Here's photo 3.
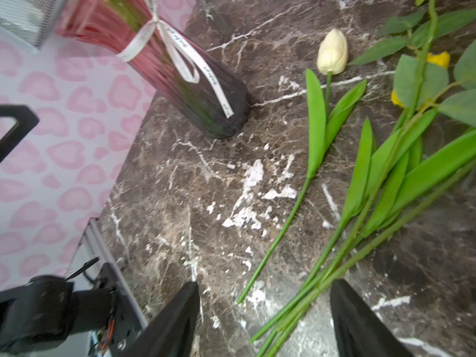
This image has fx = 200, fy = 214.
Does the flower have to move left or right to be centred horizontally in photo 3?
left
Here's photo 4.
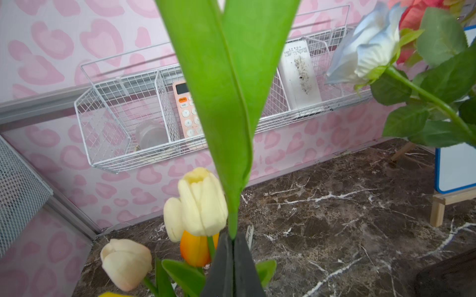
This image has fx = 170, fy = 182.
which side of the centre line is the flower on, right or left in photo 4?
left
